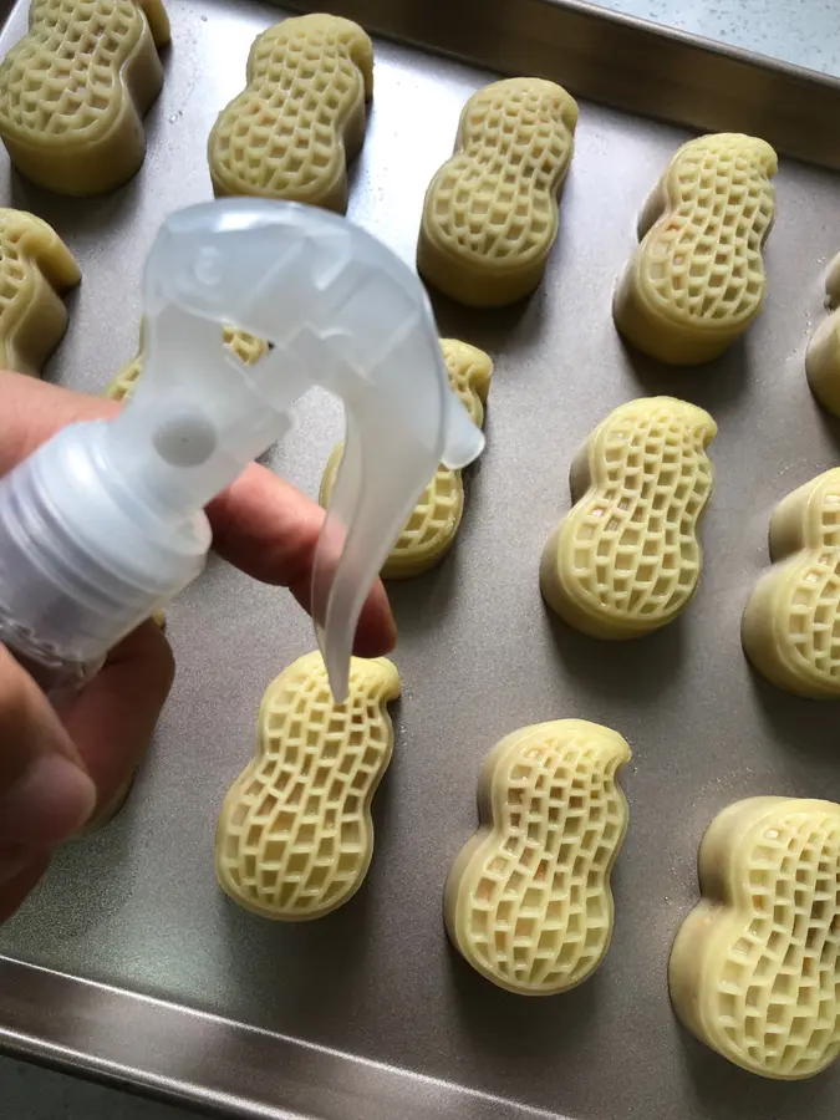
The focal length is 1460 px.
Tell me how far into the scene the raw pastry dough at pixel (541,859) sits, measured from the camera. Round it. Answer: 12 in
Tell me how far into the scene the spray bottle nozzle sits, measured from the camera. Round it. Answer: 8 in
Tell me how far into the scene pixel (90,902) sits, measured from the camera. Round it. Answer: 12 in
Tell me how far into the scene pixel (157,91) sits, measured from the camera. Round it. Answer: 14 in
Tell me how far into the scene pixel (637,500) sits, measured from the camera. Round it. Answer: 13 in
Tell me how far into the scene pixel (668,492) sits, measured from the camera. Round it. Answer: 13 in
I'd like to know the distance between the raw pastry dough at pixel (541,859) and the spray bottle nozzle at pixel (312,345). Round it. Answer: 6 in
Could you work out the distance between pixel (157,91) and pixel (637,500)? Round it. Answer: 6 in
